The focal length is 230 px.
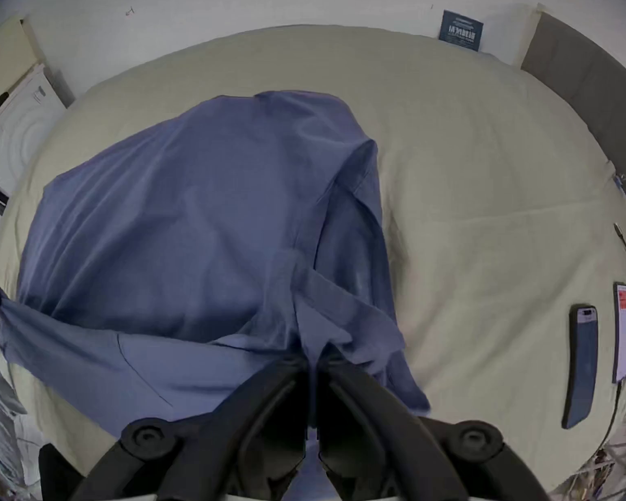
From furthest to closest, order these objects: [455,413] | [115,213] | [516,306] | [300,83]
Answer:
[300,83] > [115,213] > [516,306] > [455,413]

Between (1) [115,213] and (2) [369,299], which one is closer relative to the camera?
(2) [369,299]

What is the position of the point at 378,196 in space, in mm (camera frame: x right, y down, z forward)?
(58, -47, 192)

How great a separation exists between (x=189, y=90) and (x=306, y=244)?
40.9 centimetres

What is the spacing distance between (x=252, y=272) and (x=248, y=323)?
0.138 feet

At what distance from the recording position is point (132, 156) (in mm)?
227

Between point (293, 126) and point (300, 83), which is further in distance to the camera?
point (300, 83)

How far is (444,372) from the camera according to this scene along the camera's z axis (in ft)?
0.480

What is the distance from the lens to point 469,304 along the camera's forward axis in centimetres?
16.5

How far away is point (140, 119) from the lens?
12.10 inches

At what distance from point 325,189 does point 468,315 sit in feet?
0.536

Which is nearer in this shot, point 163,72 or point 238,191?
point 238,191

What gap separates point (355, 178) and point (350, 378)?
0.165 meters

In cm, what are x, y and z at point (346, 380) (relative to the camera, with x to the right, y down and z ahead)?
(1.1, 4.5, 7.2)

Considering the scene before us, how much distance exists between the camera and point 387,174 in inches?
8.57

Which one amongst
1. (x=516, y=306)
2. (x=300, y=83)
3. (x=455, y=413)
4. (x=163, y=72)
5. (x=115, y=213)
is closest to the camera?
(x=455, y=413)

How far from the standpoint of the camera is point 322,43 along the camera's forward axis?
401 mm

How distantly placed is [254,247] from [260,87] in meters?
0.283

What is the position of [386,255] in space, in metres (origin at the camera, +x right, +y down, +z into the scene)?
(0.059, 0.004, 0.179)

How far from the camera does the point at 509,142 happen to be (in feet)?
0.775

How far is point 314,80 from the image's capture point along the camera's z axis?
304 millimetres

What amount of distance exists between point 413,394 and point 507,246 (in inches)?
6.75

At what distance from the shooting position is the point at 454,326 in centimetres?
15.9
